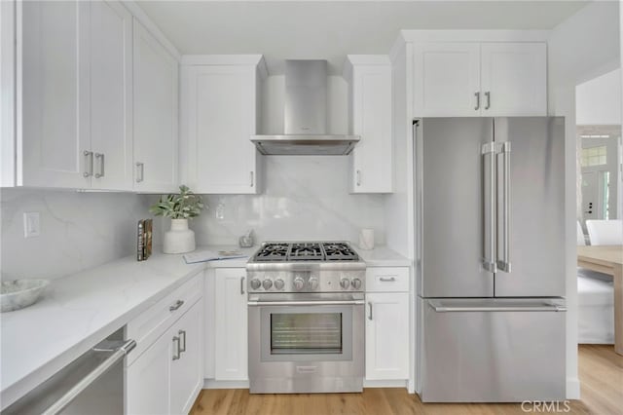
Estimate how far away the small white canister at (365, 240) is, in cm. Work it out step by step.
Edge pixels: (366, 228), (366, 250)
True span ≈ 18.0 cm
Apparent span = 250 − 228 = 22 px
Focal length ≈ 300 px
Depth = focal length × true span / apparent span = 300 × 18.0 / 22 = 245.5 cm
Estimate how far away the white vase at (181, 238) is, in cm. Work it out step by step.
Edge pixels: (179, 218), (179, 253)
True span ≈ 26.8 cm
Apparent span = 253 − 218 = 35 px
Depth = focal length × true span / apparent span = 300 × 26.8 / 35 = 229.7 cm
